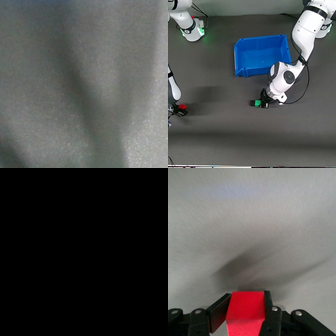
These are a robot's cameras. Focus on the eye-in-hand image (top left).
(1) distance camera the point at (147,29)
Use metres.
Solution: 0.127 metres, roughly.
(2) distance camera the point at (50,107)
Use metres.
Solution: 0.138 metres, roughly.
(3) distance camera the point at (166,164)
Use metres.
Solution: 0.156 metres, roughly.
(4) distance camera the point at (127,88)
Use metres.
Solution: 0.137 metres, roughly.
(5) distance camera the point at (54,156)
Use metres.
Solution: 0.148 metres, roughly.
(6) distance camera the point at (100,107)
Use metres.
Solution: 0.140 metres, roughly.
